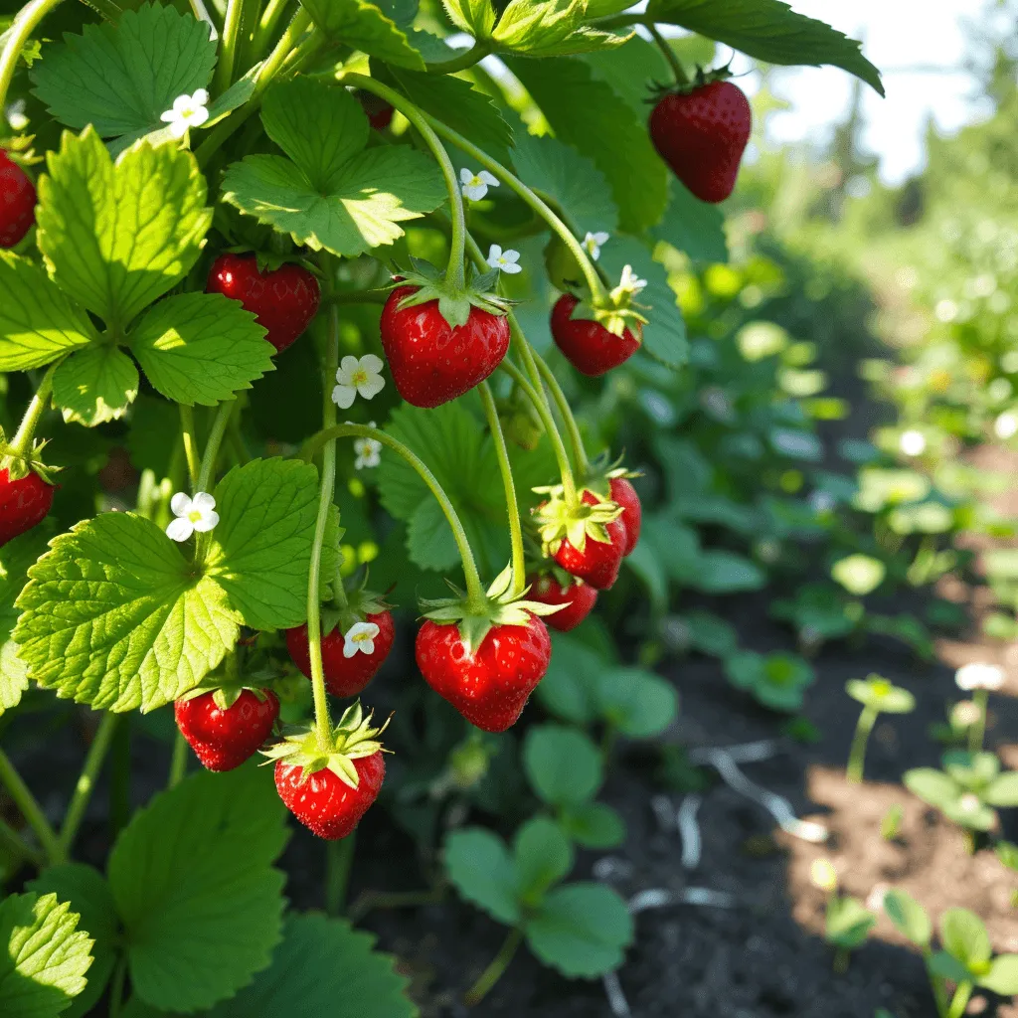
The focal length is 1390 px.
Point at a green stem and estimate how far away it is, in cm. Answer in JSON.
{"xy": [315, 548], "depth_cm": 32.1}
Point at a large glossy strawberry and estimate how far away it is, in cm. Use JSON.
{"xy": [330, 774], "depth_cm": 32.4}
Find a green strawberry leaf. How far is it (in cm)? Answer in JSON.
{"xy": [122, 616], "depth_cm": 32.1}
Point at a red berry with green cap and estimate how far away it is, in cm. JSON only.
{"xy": [226, 724], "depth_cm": 33.3}
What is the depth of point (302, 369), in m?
0.407
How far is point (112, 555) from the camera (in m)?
0.321
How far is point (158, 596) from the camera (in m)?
0.326
